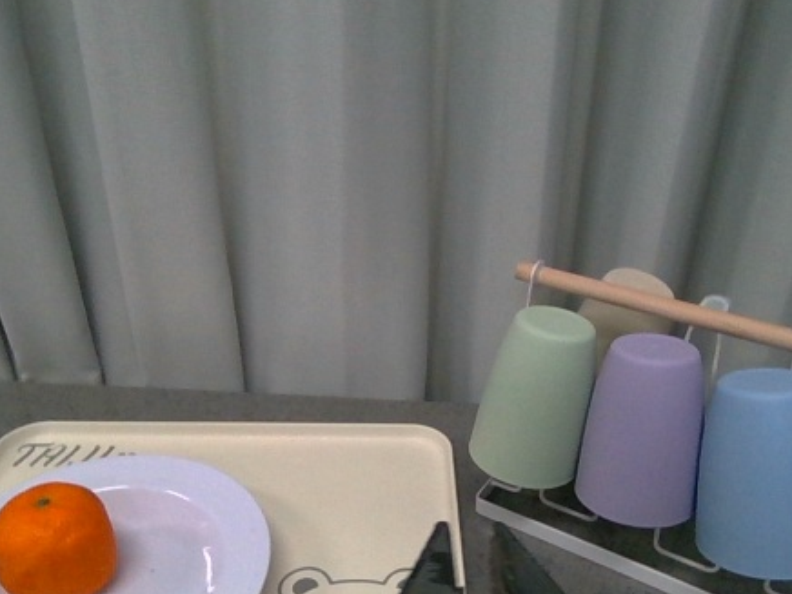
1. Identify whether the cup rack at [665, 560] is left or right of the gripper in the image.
I'm going with right.
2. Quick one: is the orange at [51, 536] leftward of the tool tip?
Yes
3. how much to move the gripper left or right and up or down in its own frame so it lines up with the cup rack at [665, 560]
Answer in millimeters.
You'd move 176 mm to the right and 283 mm down.
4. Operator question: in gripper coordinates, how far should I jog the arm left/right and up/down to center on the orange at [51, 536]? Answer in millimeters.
Aligning the claw with the orange at [51, 536] in the gripper's frame takes 210 mm to the left and 224 mm down.
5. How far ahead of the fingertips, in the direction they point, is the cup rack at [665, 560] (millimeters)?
About 286 mm along the axis.
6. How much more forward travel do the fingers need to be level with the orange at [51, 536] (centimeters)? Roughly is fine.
24 cm ahead.
